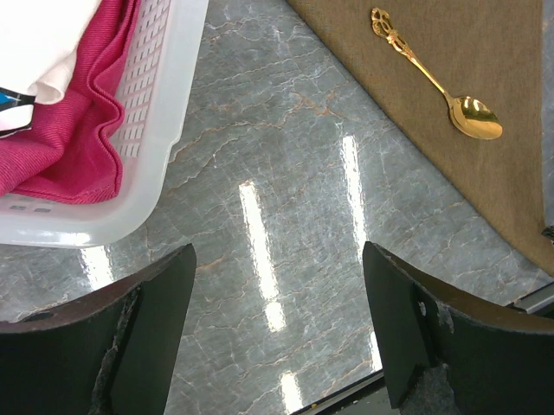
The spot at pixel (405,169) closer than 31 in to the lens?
yep

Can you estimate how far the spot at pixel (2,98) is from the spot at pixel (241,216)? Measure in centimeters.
about 18.5 cm

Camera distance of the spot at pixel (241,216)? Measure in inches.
about 12.0 in

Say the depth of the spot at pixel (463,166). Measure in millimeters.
about 404 mm

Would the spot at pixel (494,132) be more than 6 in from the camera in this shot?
yep

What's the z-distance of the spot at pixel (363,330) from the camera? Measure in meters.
about 0.374 m

